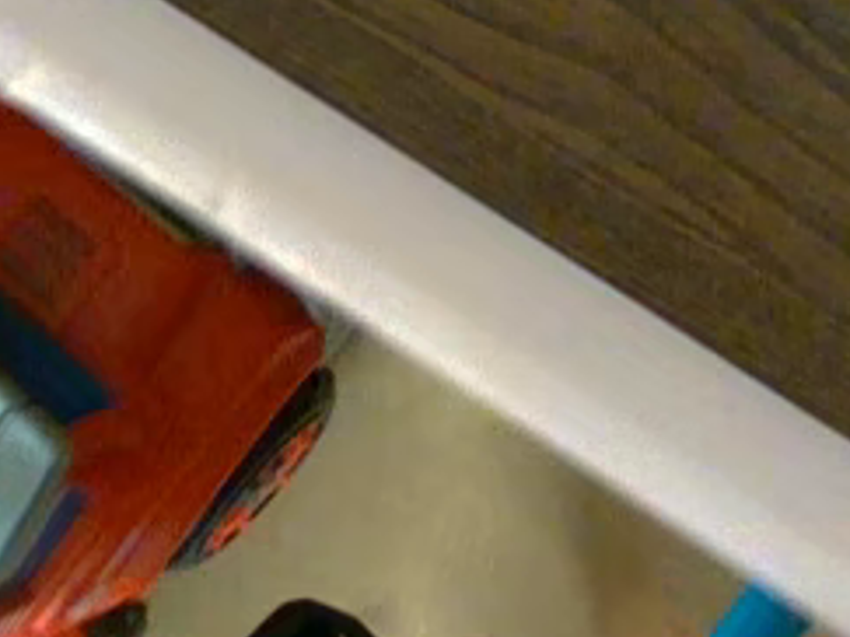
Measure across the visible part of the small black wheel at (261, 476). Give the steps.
True size ≈ 3.0 cm
Edge pixels: (193, 566), (335, 379)
Apparent size = √((335 − 193)² + (566 − 379)²) = 235 px
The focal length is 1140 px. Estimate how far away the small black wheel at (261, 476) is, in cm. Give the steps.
Depth = focal length × true size / apparent size = 1140 × 3.0 / 235 = 14.6 cm
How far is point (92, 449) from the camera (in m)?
0.110
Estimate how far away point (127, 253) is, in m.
0.117
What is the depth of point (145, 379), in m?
0.118
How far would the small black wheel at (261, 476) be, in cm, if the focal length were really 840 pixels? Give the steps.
Depth = focal length × true size / apparent size = 840 × 3.0 / 235 = 10.7 cm
